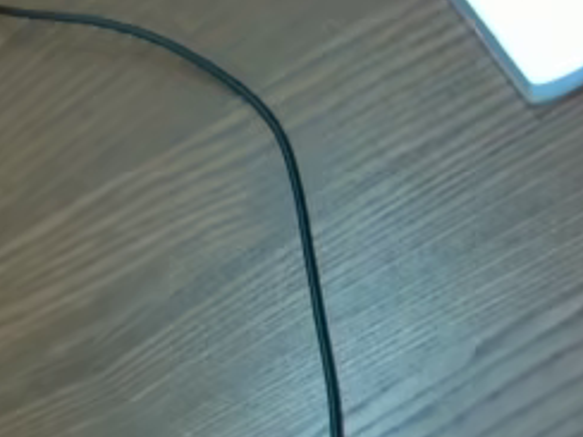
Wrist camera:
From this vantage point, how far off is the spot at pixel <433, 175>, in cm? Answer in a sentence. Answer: The spot at pixel <433, 175> sits about 38.0 cm away.
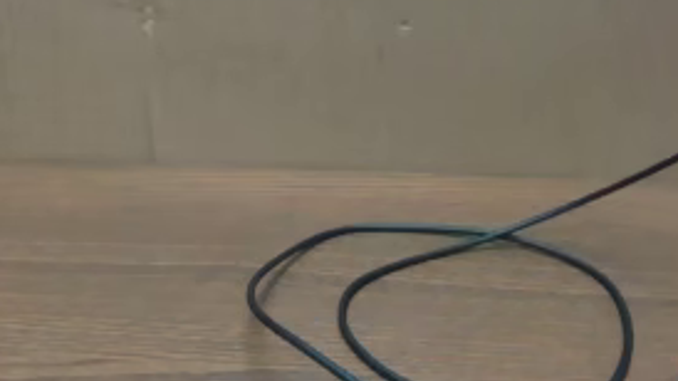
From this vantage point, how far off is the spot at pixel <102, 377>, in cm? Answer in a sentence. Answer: The spot at pixel <102, 377> sits about 39.4 cm away.
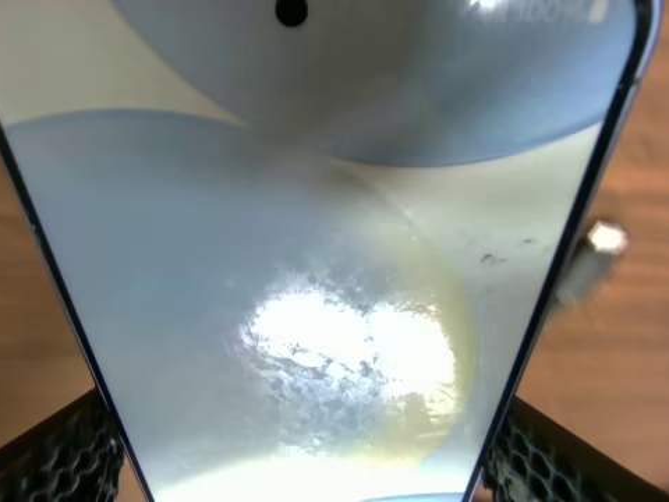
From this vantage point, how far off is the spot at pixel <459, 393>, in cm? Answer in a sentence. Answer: The spot at pixel <459, 393> sits about 8.1 cm away.
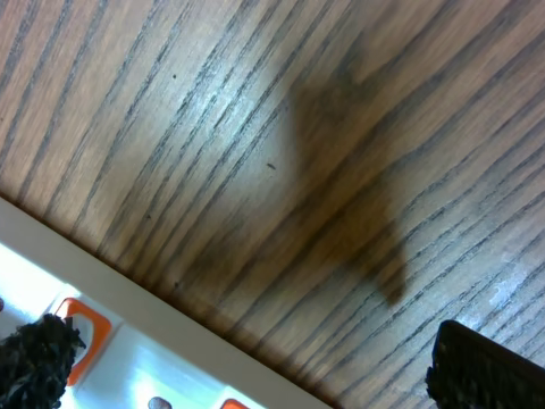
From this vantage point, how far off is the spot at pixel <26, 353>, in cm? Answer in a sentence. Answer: The spot at pixel <26, 353> sits about 7.4 cm away.
